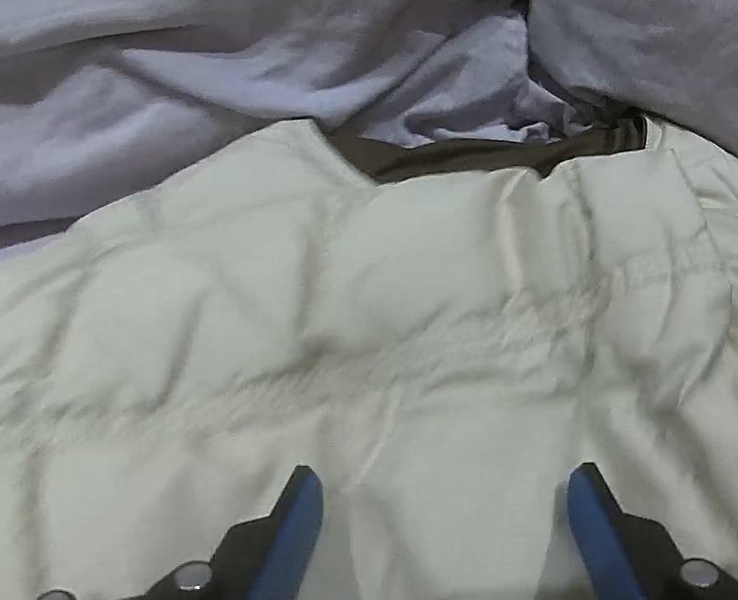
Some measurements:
Seen from the camera, the cream puffer jacket @ column 366, row 340 lies at a depth of 0.141 m.
Seen from the camera, the spot at column 67, row 456 lies at a depth of 0.124 m.
Seen from the camera, the spot at column 388, row 442 lies at a depth of 0.125 m.
Seen from the camera, the spot at column 43, row 198 lies at a depth of 0.254 m.
Seen from the camera, the spot at column 459, row 99 lies at a depth of 0.282 m.
Seen from the camera, the spot at column 65, row 396 lies at a depth of 0.138 m.
